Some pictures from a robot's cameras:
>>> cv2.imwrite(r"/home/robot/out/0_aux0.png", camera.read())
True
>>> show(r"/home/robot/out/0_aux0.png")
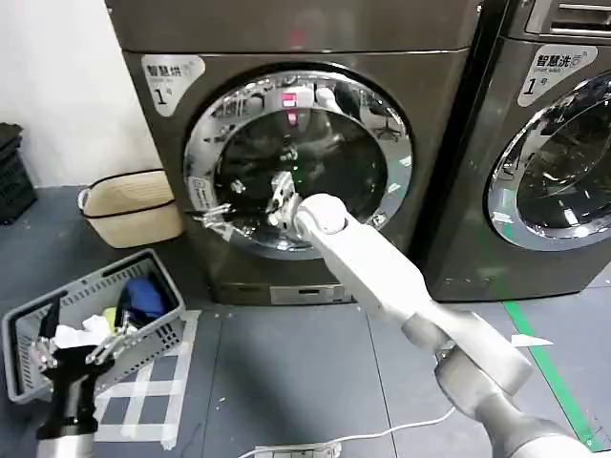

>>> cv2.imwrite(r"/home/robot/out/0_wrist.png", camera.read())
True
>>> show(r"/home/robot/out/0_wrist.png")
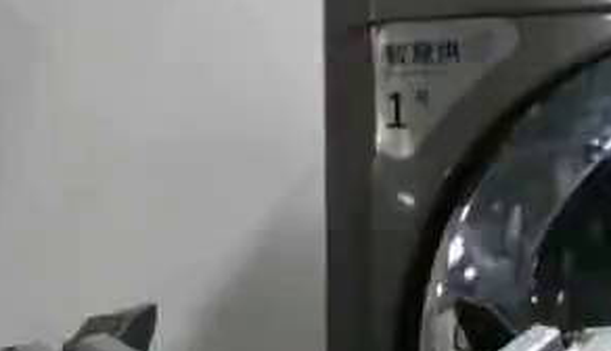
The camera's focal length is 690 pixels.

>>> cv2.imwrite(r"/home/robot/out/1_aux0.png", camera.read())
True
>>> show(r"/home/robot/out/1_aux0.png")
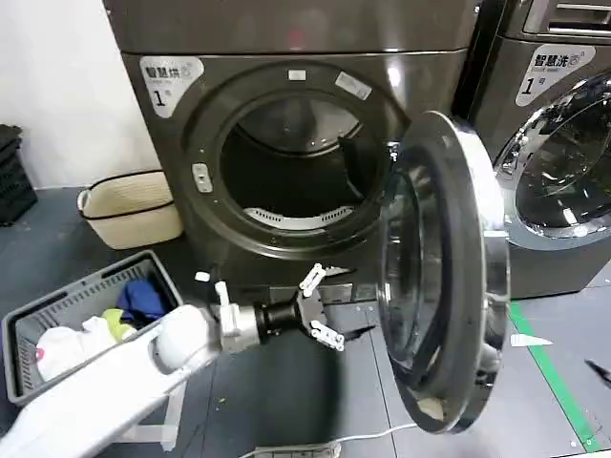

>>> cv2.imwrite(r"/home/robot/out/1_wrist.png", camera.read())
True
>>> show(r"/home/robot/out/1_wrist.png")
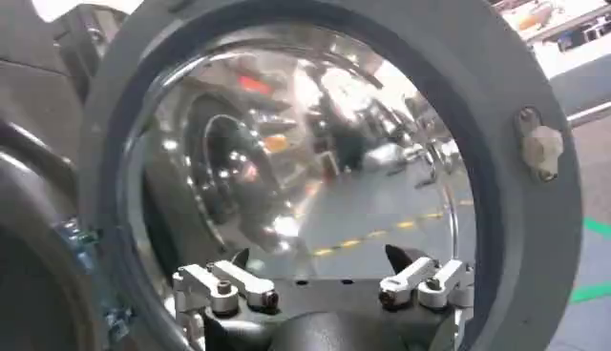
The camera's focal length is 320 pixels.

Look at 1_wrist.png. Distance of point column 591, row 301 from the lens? Approx. 0.75 m.
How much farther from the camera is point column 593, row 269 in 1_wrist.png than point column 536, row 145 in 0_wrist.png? 0.25 m.
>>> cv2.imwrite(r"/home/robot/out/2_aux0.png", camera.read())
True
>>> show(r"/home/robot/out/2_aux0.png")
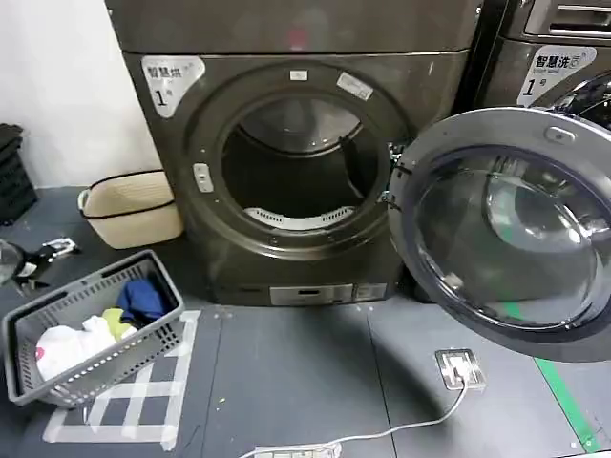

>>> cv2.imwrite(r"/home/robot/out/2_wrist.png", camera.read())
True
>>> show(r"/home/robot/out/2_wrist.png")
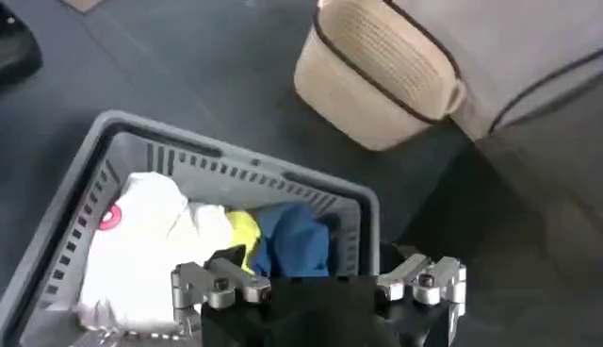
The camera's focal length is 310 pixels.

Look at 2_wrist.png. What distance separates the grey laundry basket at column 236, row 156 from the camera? Approx. 0.45 m.
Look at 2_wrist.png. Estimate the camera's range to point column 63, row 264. Approx. 0.35 m.
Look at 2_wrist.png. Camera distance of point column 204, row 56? Approx. 0.78 m.
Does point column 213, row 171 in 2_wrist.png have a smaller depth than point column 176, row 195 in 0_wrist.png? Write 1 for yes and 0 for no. 1
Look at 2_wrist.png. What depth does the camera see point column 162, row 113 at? Approx. 0.67 m.
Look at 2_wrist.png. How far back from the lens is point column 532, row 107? Approx. 0.85 m.
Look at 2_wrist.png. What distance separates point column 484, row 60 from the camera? Approx. 0.88 m.
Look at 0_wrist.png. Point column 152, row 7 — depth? Approx. 1.60 m.
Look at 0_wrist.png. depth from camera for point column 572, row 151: Approx. 0.60 m.
